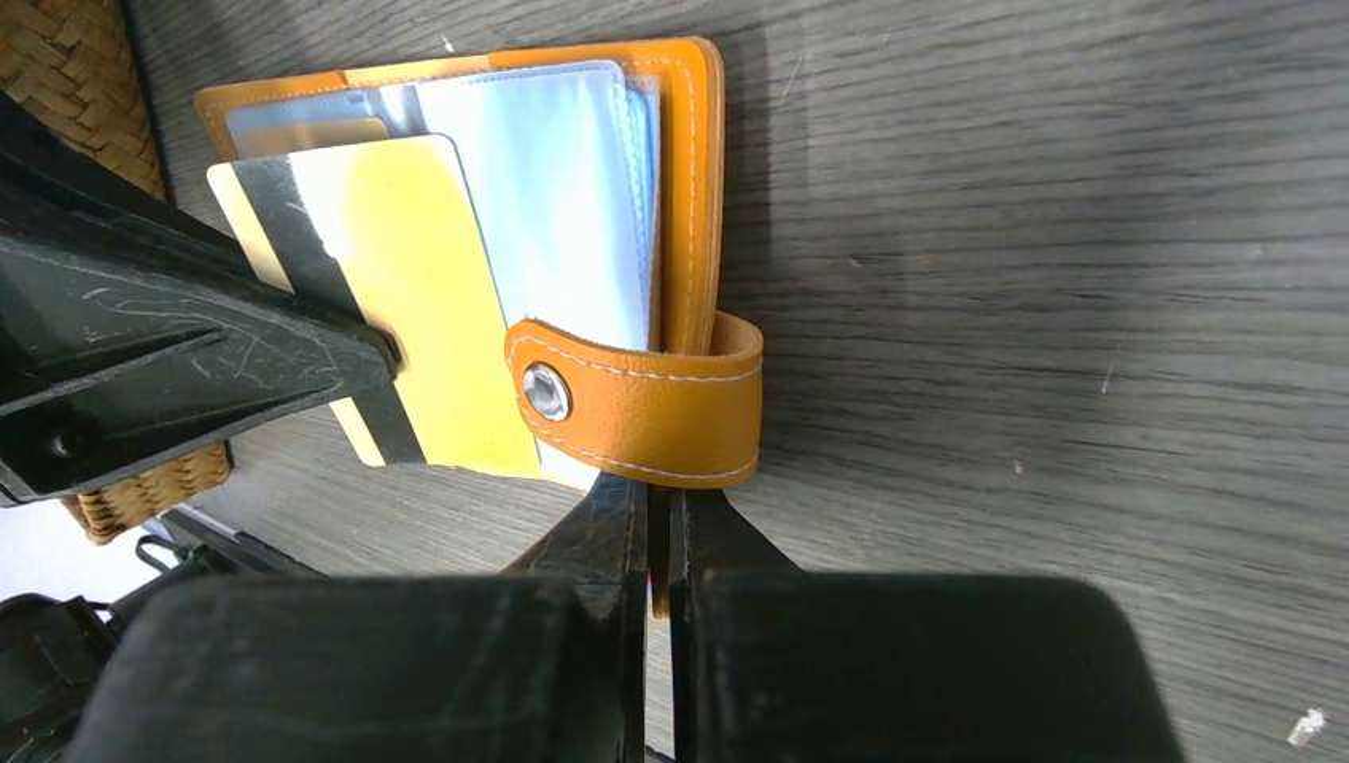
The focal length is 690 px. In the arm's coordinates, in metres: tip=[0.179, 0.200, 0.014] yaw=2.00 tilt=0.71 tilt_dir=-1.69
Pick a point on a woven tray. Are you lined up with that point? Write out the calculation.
Woven tray: pixel (67, 62)
Spot straight below the gripper: (677, 450)
Gap right in the image ≈ -0.197 m
Gap up in the image ≈ 0.068 m
Image right, in the arm's axes = (cos(yaw), sin(yaw)) = (cos(2.00), sin(2.00)) = (-0.416, 0.909)
Image up, in the arm's axes = (-sin(yaw), cos(yaw)) = (-0.909, -0.416)
Move = gap right * image right + gap up * image up = -0.197 * (-0.416, 0.909) + 0.068 * (-0.909, -0.416) = (0.020, -0.207) m
New position = tip + move = (0.179, 0.200) + (0.020, -0.207) = (0.199, -0.007) m
Length of the move = sqrt(0.020^2 + (-0.207)^2) = 0.208 m
Lined up (within 0.02 m)? 0.208 >= 0.02, so no
